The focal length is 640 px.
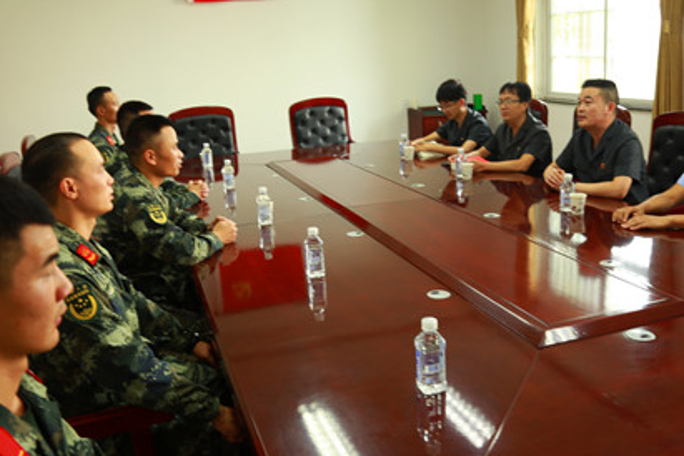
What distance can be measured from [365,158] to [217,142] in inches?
59.3

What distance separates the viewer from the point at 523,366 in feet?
4.34

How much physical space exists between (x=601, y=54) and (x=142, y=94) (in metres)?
4.51

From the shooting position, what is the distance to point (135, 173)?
246 centimetres

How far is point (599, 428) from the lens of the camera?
3.59 feet

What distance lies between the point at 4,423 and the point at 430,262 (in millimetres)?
1334

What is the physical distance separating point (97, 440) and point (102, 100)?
3423 mm

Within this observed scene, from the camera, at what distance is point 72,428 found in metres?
1.25

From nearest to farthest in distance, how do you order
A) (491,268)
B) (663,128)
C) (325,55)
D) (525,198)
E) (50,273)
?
1. (50,273)
2. (491,268)
3. (525,198)
4. (663,128)
5. (325,55)

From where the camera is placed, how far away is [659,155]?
337 cm

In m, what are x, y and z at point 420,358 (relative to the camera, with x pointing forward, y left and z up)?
(1.28, -0.16, -0.26)

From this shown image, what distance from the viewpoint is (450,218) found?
2.51 meters

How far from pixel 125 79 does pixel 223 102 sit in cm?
98

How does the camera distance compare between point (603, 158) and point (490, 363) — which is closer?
point (490, 363)

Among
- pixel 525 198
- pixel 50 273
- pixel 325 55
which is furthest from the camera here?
pixel 325 55

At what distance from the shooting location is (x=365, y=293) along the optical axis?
1.78m

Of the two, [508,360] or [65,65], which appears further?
[65,65]

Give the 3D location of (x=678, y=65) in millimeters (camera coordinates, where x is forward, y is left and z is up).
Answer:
(4827, -2597, 1253)

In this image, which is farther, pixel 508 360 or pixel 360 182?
pixel 360 182

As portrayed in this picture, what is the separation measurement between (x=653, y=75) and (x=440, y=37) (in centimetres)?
258

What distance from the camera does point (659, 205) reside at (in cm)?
256

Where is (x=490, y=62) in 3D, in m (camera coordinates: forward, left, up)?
(7.29, -1.71, 1.91)

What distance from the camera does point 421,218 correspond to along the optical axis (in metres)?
2.52
